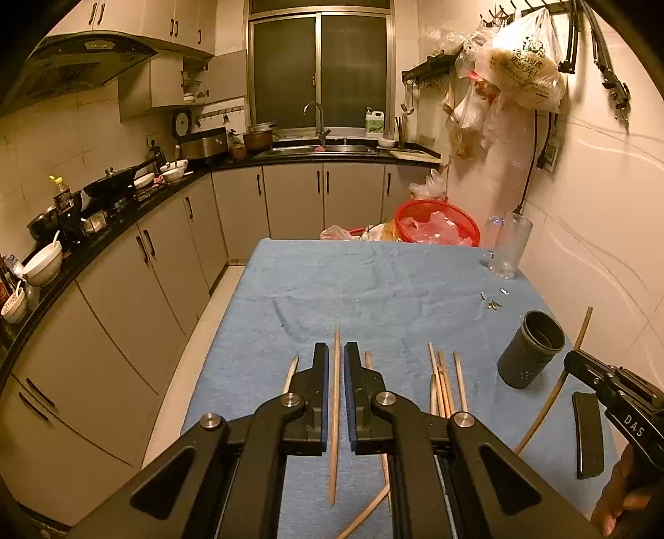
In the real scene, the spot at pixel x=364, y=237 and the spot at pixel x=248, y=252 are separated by 106.0 centimetres, point to point.
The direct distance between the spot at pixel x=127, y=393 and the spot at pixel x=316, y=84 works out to 224.7 centimetres.
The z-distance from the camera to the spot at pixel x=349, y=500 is 20.1 centimetres.
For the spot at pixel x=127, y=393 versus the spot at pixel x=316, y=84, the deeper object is the spot at pixel x=316, y=84.
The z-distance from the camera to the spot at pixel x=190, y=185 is 116.2 centimetres.
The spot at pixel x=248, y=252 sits 175.2 centimetres from the camera.
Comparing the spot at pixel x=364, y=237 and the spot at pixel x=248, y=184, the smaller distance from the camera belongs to the spot at pixel x=364, y=237.
